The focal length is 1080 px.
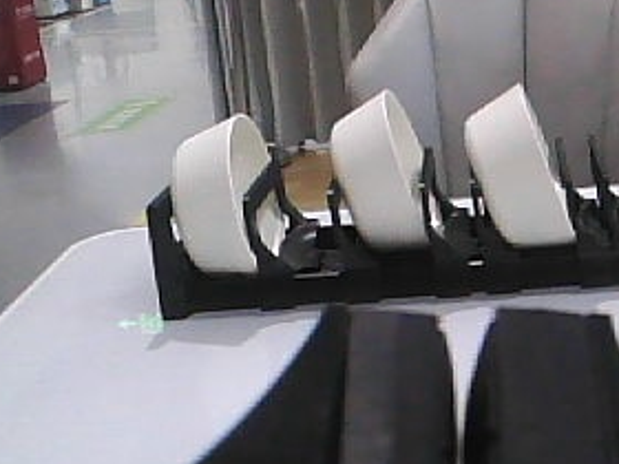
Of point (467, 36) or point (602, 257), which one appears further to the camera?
point (467, 36)

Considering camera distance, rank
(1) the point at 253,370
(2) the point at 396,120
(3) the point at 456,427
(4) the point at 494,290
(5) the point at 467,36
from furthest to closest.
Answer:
1. (5) the point at 467,36
2. (2) the point at 396,120
3. (4) the point at 494,290
4. (1) the point at 253,370
5. (3) the point at 456,427

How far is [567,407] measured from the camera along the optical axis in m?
0.096

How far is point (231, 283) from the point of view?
2.422 feet

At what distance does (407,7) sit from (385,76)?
0.106 metres

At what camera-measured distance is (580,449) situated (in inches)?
3.56

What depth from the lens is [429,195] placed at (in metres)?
0.759

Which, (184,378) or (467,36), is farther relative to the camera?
(467,36)

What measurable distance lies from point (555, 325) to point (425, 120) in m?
1.414

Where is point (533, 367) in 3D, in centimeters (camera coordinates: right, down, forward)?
(2.1, 1.3, 10.2)

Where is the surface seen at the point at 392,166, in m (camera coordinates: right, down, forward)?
(0.053, -0.042, 0.705)

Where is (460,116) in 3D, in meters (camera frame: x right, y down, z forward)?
(0.213, -0.164, 1.518)

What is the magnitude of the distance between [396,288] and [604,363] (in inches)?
24.16

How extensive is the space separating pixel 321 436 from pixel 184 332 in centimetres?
63.8

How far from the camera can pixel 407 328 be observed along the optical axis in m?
0.109

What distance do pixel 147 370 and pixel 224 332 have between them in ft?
0.193

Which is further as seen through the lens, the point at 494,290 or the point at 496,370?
the point at 494,290

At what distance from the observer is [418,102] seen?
4.914 feet

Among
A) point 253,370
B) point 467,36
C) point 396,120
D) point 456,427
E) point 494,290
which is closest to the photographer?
point 456,427

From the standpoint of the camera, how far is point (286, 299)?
731mm

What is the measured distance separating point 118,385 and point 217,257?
0.113 meters

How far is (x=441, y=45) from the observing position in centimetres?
150.4

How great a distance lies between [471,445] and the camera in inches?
3.92
